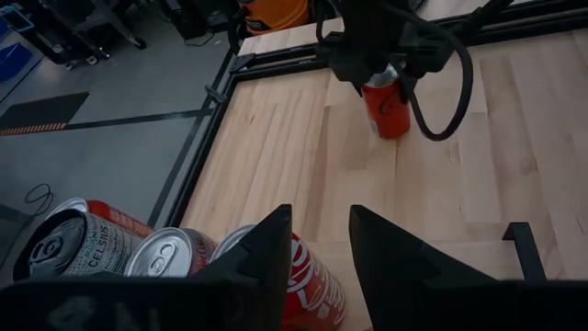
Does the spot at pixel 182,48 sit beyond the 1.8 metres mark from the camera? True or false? true
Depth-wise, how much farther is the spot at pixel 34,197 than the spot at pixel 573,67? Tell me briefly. My estimate is 1.89 metres.
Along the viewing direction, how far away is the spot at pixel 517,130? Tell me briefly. Somewhere near 0.43 metres.
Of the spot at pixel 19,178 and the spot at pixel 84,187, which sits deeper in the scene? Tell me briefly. The more distant is the spot at pixel 19,178.
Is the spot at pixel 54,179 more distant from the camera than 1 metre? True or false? true
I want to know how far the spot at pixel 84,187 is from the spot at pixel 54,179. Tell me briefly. My estimate is 0.42 metres.
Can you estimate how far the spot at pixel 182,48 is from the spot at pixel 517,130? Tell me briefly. It comes to 3.12 metres.
